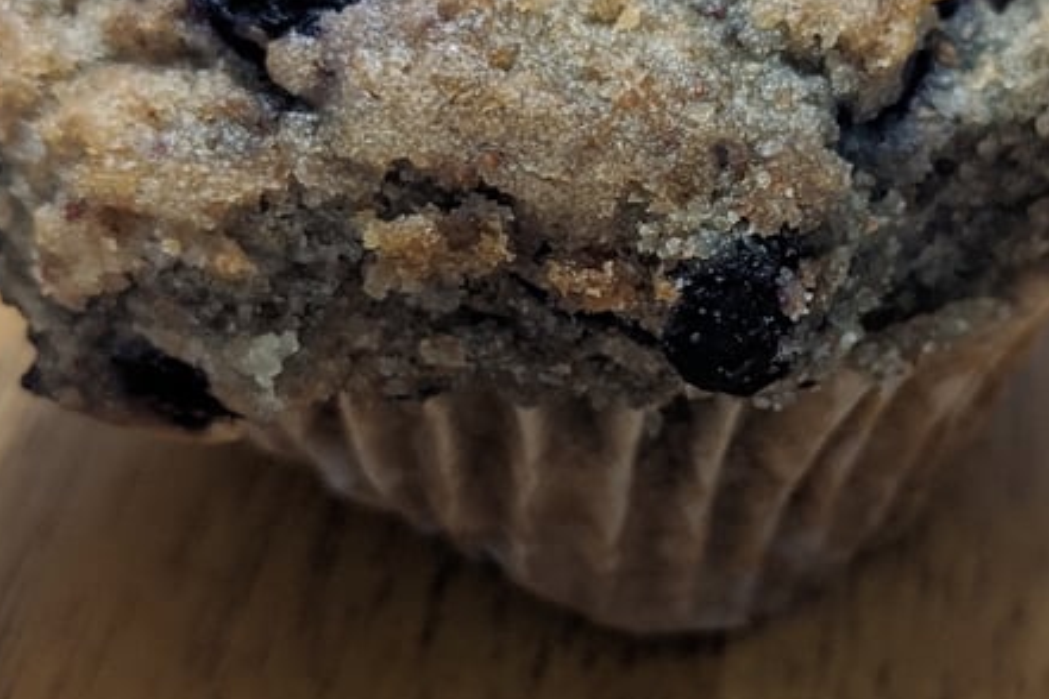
**Question:** Quick one: depth of the point at (488, 588)? No need to be exact. Use a full sentence.
**Answer:** In camera coordinates, the point at (488, 588) has a depth of 225 mm.

**Question:** Give the depth of the paper muffin liner relative to the camera. No need to be exact. Use a full sentence.
**Answer:** Looking through the camera, the paper muffin liner is about 203 mm away.

**Question:** Could you figure out which of the point at (562, 231) and the point at (629, 557) is farther away? Use a full sentence.
**Answer:** Between the point at (562, 231) and the point at (629, 557), the object deeper in the scene is the point at (629, 557).

**Question:** Is the point at (862, 495) in excess of 100 mm from the lens? True or false?
**Answer:** true

**Question:** Estimate the real-world distance between the point at (562, 231) and the point at (862, 495). No need to be exact. Use a full sentence.
**Answer:** The Euclidean distance from the point at (562, 231) to the point at (862, 495) measures 49 mm.

